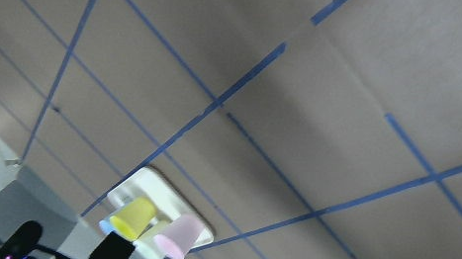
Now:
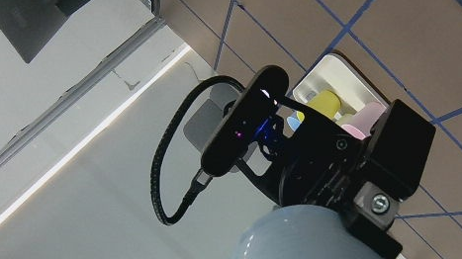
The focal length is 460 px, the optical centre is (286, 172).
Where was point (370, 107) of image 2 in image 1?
[185, 217]
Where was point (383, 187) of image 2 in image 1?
moved
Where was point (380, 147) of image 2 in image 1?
moved
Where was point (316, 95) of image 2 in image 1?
[132, 200]
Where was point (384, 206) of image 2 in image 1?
moved
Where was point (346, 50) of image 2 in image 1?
[162, 167]
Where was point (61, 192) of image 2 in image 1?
out of view
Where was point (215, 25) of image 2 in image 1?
[25, 119]
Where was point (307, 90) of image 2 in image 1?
[123, 194]
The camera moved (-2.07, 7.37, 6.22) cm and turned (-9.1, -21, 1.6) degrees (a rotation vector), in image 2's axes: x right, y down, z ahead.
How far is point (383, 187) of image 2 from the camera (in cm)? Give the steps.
Same point in image 1: it moved, so can't triangulate
Depth ≈ 21.5 cm
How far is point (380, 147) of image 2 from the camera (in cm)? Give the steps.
Same point in image 1: it moved, so can't triangulate
Depth ≈ 21.9 cm
